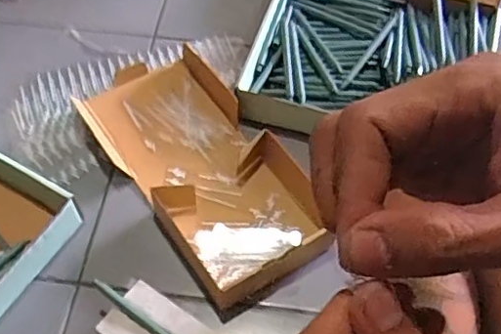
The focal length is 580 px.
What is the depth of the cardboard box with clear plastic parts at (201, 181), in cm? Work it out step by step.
Opposite edges: (131, 65), (284, 280)
Actual size ≈ 32.2 cm
Apparent size = √((284 − 131)² + (280 − 65)²) = 264 px
Distance = focal length × actual size ÷ apparent size = 580 × 32.2 ÷ 264 = 70.7 cm
